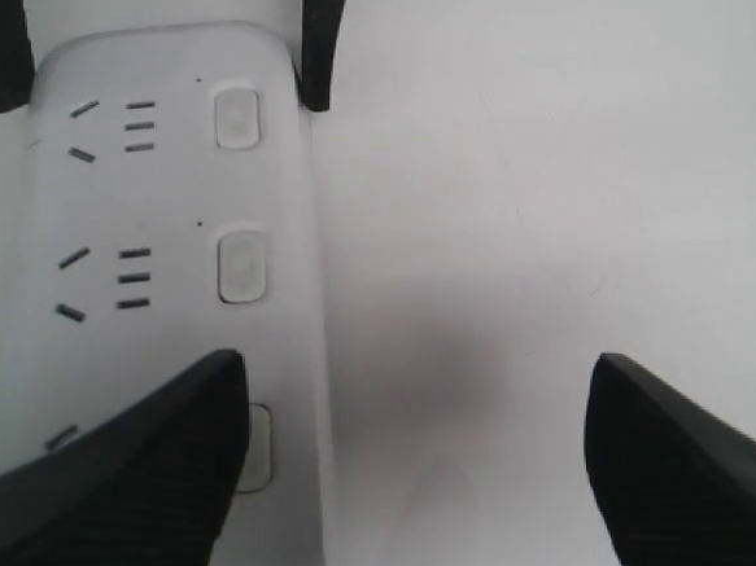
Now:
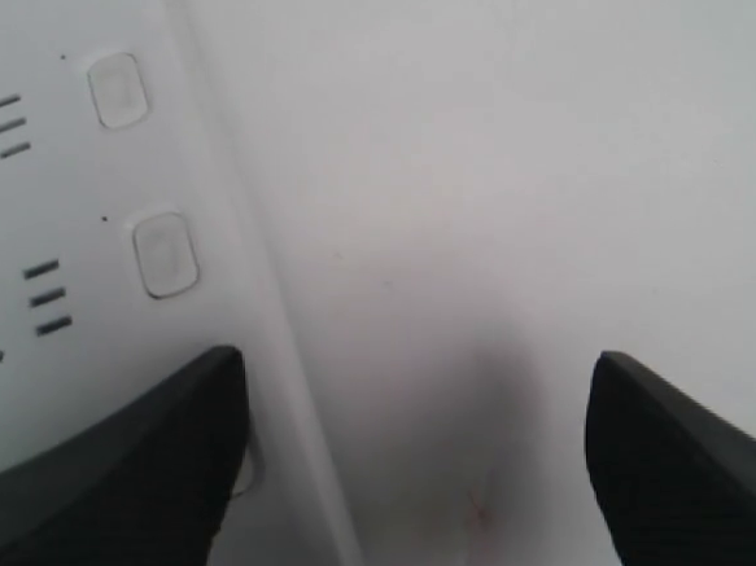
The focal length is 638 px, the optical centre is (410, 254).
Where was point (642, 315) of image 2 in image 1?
out of view
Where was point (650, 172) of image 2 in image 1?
out of view
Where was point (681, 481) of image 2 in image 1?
on the gripper
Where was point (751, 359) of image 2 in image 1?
out of view
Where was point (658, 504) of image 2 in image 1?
on the gripper
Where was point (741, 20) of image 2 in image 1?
out of view
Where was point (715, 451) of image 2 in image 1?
on the gripper
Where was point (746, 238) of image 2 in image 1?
out of view
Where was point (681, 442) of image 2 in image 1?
on the gripper
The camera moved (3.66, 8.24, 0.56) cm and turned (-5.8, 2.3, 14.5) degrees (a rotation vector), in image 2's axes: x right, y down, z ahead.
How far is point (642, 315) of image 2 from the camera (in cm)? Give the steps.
Same point in image 1: out of view, so can't triangulate
Depth ~ 14.6 cm
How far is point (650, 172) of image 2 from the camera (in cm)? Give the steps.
Same point in image 1: out of view, so can't triangulate
Depth ~ 15.2 cm
